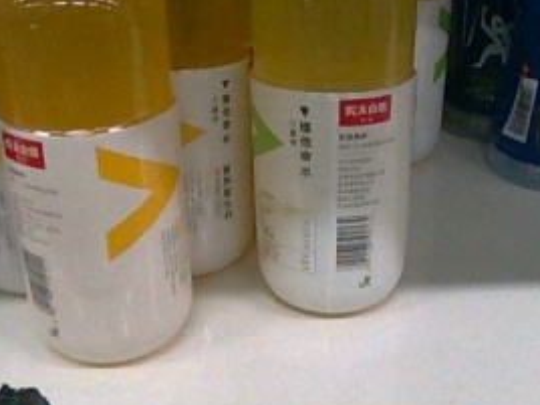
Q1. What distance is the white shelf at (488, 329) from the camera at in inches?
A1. 13 inches

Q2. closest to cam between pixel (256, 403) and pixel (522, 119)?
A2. pixel (256, 403)

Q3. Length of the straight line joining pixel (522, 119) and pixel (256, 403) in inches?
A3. 9 inches

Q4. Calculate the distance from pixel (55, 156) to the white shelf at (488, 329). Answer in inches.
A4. 7 inches

